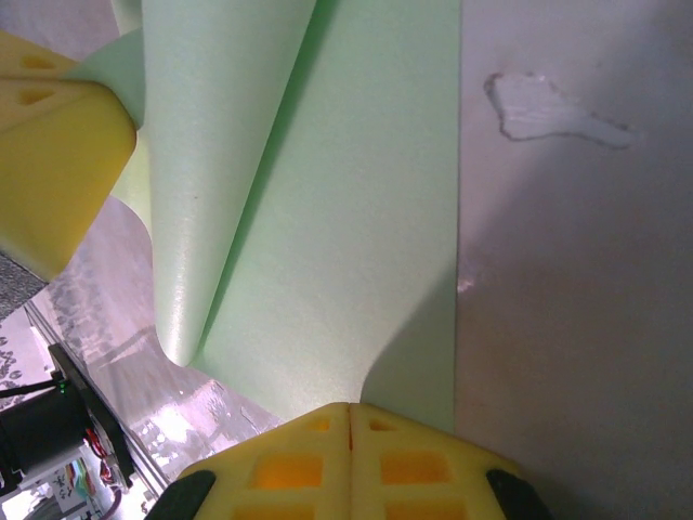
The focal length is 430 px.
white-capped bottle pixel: Not in this picture
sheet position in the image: (347,217)
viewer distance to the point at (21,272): 8.5 cm
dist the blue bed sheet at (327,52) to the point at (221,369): Not in the image
